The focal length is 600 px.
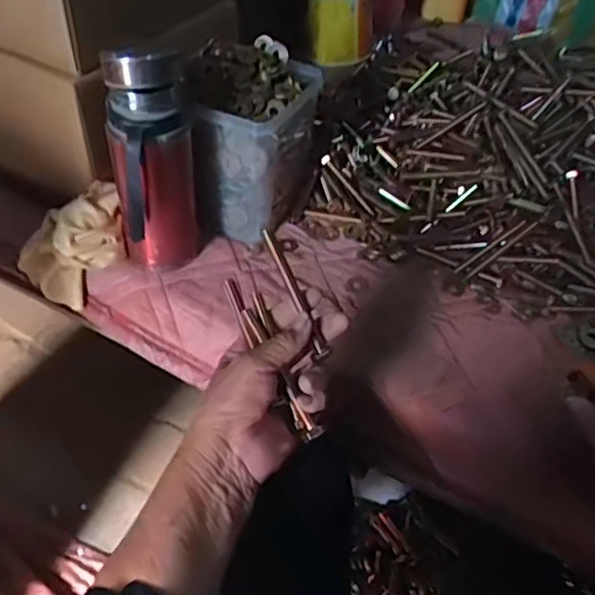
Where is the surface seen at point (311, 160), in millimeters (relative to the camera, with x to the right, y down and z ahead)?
(16, -165, 720)

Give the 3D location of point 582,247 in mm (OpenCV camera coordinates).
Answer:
(302, -53, 632)

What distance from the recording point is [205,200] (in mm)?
672

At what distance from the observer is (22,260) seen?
2.182ft

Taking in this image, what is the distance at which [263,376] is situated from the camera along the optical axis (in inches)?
15.50

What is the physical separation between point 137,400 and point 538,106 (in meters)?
0.743

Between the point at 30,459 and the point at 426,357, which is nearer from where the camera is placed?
the point at 426,357

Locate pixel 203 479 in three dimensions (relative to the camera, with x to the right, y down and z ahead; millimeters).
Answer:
(-58, 112, 367)

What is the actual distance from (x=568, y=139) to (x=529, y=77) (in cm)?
9.5

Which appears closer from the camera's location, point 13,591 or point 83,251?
point 83,251

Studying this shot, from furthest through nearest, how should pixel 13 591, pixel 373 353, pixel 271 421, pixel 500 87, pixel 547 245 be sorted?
pixel 13 591 → pixel 500 87 → pixel 547 245 → pixel 373 353 → pixel 271 421

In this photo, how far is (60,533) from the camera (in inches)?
36.15

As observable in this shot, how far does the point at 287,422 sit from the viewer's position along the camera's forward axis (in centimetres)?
41.9

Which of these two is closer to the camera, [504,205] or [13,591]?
[504,205]

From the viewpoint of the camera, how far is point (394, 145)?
0.742 m

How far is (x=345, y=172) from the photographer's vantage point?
729mm

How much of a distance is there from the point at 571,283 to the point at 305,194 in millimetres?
317

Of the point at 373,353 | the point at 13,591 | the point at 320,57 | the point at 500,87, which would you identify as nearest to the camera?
the point at 373,353

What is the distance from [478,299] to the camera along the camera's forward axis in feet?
2.124

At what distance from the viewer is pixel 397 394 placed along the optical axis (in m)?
0.561

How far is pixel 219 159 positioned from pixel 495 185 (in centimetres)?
30.3

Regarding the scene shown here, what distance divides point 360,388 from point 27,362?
29.79 inches

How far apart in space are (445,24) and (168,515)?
1.021 meters
